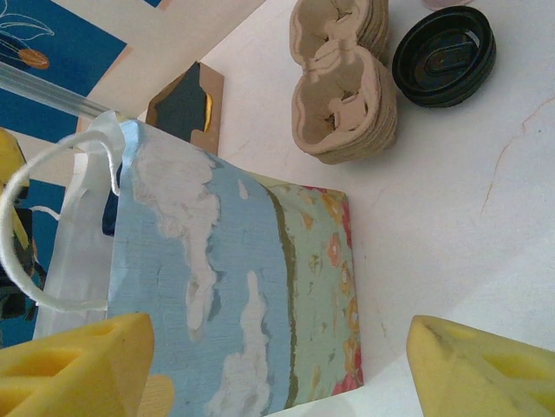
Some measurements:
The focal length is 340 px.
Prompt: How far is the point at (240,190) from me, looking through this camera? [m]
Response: Estimated at 0.258 m.

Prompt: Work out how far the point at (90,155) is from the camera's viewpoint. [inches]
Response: 12.0 in, roughly.

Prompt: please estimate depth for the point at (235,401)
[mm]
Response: 220 mm.

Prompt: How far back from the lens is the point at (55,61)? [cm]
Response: Maybe 79.4 cm.

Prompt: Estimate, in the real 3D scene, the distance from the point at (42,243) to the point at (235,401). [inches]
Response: That's roughly 30.1 in.

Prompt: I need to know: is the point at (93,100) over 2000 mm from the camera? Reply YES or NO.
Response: NO.

